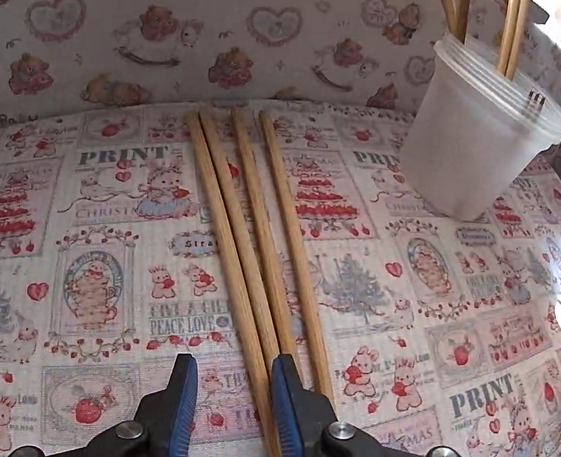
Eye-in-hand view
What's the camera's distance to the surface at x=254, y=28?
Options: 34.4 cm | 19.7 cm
19.7 cm

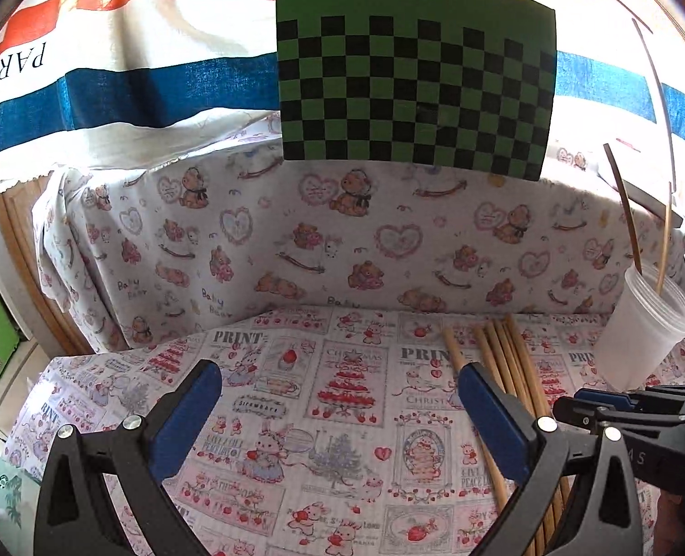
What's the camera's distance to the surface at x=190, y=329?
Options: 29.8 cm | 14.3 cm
29.8 cm

